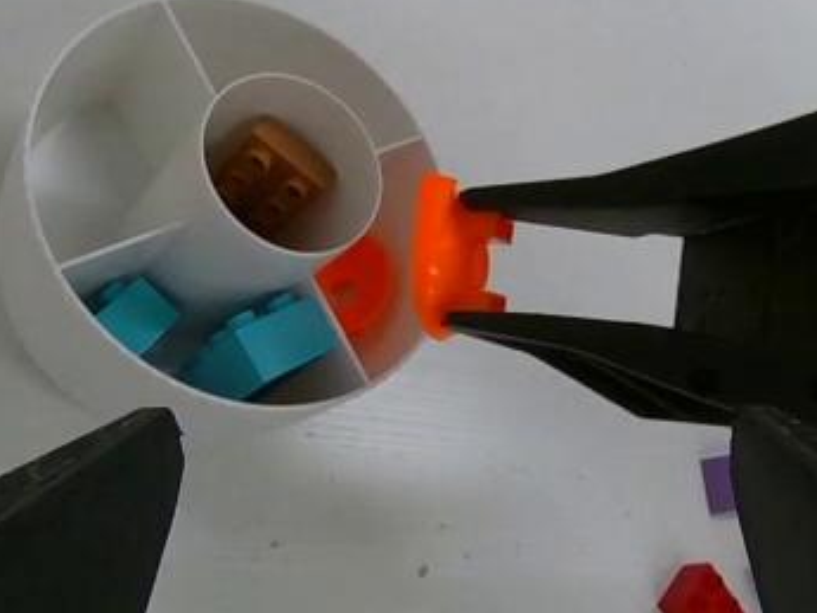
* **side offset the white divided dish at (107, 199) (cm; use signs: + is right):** -13.9
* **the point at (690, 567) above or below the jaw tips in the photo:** below
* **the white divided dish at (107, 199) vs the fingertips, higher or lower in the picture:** higher
